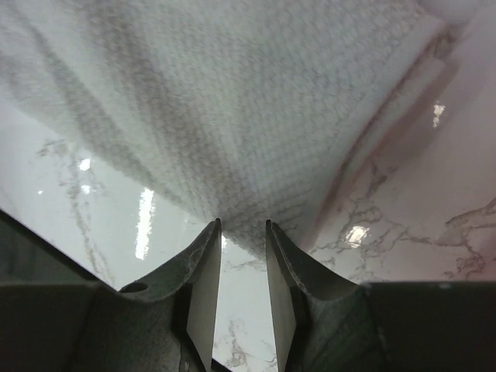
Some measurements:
1. From the tips of the fingers, how far forward along the approach axis is the towel seen at <233, 105>? I need it in millimeters. Digits only.
44
2. Compute the lateral displacement of the towel seen at <233, 105> from the center of the fingertips. I need it in millimeters. Digits only. Use signs: + is right.
-4
